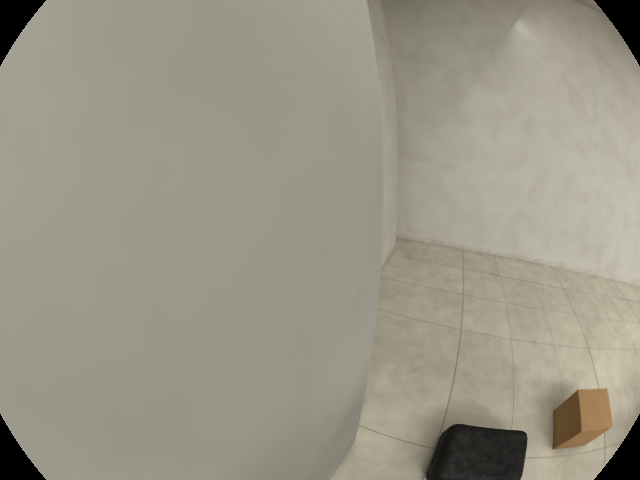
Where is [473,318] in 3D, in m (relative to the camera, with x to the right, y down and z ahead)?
(1.339, 0.685, 1.504)

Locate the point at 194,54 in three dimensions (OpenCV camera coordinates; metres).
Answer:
(-0.042, -0.062, 0.046)

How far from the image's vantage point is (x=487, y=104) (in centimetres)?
169.2

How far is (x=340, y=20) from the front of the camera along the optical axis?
0.108m

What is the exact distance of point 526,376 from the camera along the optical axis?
843mm

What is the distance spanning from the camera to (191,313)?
67 mm

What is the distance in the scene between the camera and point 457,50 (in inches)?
61.08

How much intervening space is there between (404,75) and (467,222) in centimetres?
206.9

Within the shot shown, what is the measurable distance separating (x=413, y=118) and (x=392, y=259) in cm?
180.3

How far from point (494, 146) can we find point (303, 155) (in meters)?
2.932

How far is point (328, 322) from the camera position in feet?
0.552

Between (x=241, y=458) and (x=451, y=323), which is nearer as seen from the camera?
(x=241, y=458)

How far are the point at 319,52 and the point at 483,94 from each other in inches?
116.01

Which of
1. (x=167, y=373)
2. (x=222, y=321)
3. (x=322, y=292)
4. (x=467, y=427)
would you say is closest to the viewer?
(x=167, y=373)

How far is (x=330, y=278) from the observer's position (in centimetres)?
15.7

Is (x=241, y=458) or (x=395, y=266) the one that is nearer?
(x=241, y=458)

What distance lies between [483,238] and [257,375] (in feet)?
10.417

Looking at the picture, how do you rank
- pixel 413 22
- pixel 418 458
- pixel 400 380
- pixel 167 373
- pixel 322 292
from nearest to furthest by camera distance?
pixel 167 373, pixel 322 292, pixel 418 458, pixel 400 380, pixel 413 22

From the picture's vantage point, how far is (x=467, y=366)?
1.119m

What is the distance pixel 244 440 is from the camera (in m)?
0.095

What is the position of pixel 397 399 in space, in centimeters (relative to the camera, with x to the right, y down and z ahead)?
(47.5, 97.8, 104.0)

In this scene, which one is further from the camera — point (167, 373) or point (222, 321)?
point (222, 321)

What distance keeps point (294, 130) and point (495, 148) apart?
2940 millimetres
